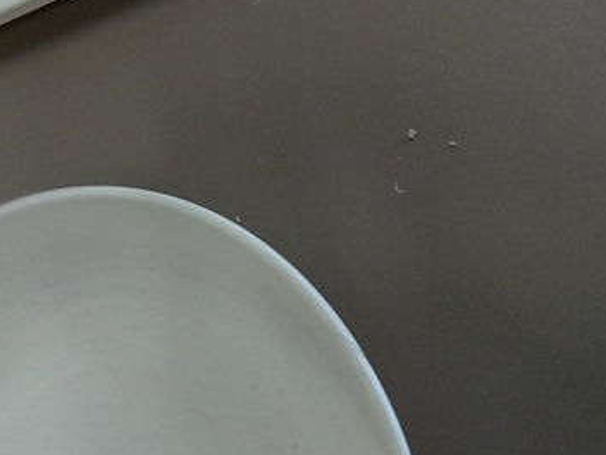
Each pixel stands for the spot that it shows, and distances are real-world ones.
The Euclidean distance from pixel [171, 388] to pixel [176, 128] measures 9 cm.
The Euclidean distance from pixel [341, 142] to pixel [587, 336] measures 9 cm.
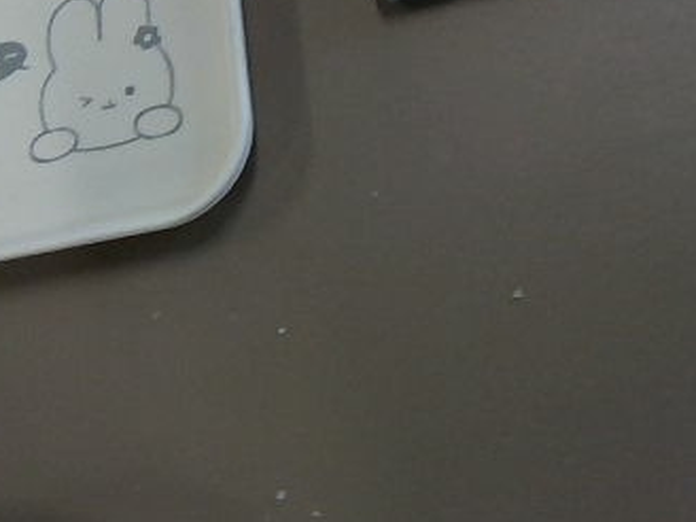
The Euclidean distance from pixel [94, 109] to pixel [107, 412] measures 11 cm.
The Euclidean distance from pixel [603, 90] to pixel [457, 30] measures 6 cm.
